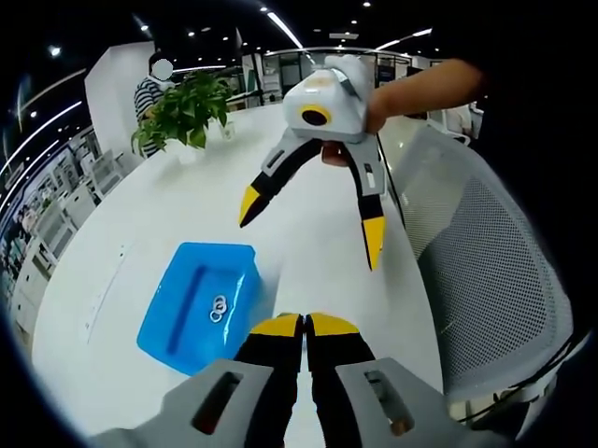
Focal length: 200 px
[request] Work out how much farther the spot at pixel (390, 253) lies from the camera than the spot at pixel (320, 122) does. Roughly is fine. Don't use digits.
[reply] One hundred seventeen millimetres.
[request] Check if the blue container located at (192, 304) is closer to camera than the spot at pixel (169, 253). True or false?
[reply] True.
[request] How far is the spot at pixel (219, 287) from me, looking through this camera? Roughly is fine. Don't use digits.
[reply] Two hundred fifty-one millimetres.
[request] Give me the depth of the spot at pixel (286, 60). Roughly is fine. Don't use digits.
[reply] Four thousand four hundred seventy millimetres.
[request] Of the spot at pixel (426, 241) and the spot at pixel (389, 86), which one is farther from the camera?
[reply] The spot at pixel (426, 241).
[request] what is distance between the blue container located at (192, 304) and the spot at pixel (286, 60)
Roughly is fine. Don't use digits.
[reply] Six thousand six hundred ninety-five millimetres.
